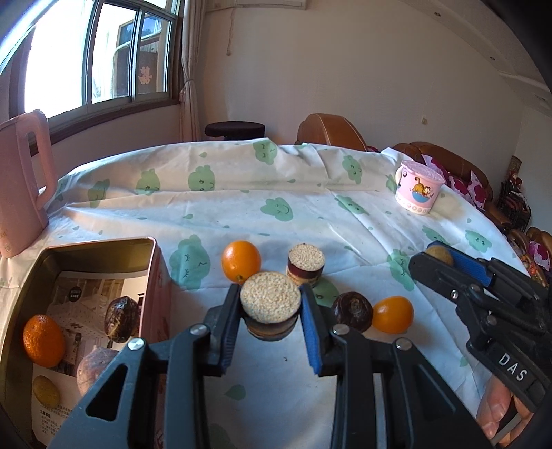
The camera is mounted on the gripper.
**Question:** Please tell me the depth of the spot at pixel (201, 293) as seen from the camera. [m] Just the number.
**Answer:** 0.173

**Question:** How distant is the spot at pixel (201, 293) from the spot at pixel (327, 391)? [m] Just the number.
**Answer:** 0.129

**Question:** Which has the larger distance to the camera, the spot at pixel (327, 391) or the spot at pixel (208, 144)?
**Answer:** spot at pixel (208, 144)

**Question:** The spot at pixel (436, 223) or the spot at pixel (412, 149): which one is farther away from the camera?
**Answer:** spot at pixel (412, 149)

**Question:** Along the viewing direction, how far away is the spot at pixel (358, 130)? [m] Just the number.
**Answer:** 2.109

